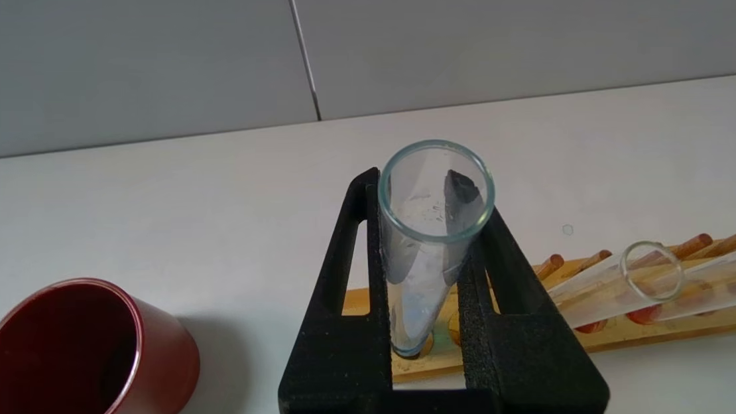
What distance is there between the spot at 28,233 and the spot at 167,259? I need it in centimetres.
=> 12.4 cm.
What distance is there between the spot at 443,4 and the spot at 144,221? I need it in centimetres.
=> 28.4 cm.
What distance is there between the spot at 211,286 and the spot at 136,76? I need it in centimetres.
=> 16.4 cm.
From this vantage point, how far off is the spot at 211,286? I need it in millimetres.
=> 325 mm.
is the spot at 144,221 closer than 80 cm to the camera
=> Yes.
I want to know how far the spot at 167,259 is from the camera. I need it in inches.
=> 13.2 in.
